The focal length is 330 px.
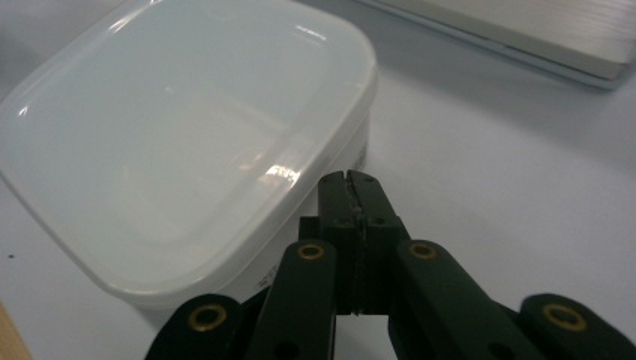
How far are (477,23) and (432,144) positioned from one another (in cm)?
7.5

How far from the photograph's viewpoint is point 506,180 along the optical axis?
0.481 ft

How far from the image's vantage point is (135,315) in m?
0.144

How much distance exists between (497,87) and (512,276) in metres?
0.098

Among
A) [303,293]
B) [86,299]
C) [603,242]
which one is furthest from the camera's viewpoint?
[86,299]

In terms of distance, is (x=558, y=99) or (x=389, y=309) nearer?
(x=389, y=309)

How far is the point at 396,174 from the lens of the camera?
15.7cm

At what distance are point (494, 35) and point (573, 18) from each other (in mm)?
37

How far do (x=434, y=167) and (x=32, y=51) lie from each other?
0.995 ft

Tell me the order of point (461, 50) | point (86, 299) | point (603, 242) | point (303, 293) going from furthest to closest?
point (461, 50) → point (86, 299) → point (603, 242) → point (303, 293)

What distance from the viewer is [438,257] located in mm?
70

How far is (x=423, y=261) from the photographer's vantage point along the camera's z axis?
6.8 cm

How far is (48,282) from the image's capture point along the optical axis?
158 mm

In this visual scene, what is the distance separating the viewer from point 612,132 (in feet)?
0.489

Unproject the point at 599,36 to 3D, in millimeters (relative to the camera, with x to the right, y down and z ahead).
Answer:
(136, -69, 156)

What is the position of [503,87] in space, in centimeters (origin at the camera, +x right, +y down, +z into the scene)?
(9.7, -4.8, 16.9)

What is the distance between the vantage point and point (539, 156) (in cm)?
14.9

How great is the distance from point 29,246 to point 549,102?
0.906 feet

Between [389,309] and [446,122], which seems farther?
[446,122]

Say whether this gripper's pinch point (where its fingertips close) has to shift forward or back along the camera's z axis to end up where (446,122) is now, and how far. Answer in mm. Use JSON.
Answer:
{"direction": "forward", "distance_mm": 53}

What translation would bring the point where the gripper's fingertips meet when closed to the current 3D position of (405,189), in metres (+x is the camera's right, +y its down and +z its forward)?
(0.032, -0.002, 0.040)

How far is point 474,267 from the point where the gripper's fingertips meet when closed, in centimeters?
6.6

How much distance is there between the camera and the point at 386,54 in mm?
193

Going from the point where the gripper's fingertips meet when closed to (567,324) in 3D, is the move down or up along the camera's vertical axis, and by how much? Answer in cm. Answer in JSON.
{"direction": "down", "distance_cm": 1.7}

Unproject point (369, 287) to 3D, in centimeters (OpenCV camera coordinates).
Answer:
(1.3, 2.6, 7.9)

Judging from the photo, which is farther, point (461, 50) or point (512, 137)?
point (461, 50)

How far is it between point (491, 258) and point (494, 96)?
0.086 m
